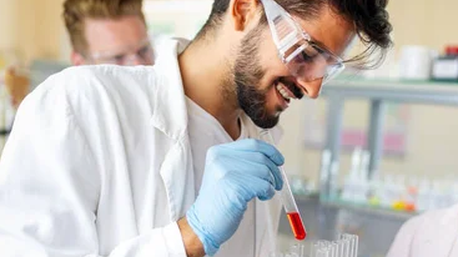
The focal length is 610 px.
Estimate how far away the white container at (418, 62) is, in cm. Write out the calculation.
Edges: (398, 61), (431, 61)
Actual span ≈ 15.0 cm
Span in pixels = 431 − 398 = 33 px
Distance from the camera = focal length × actual span ÷ span in pixels = 610 × 15.0 ÷ 33 = 277.3 cm
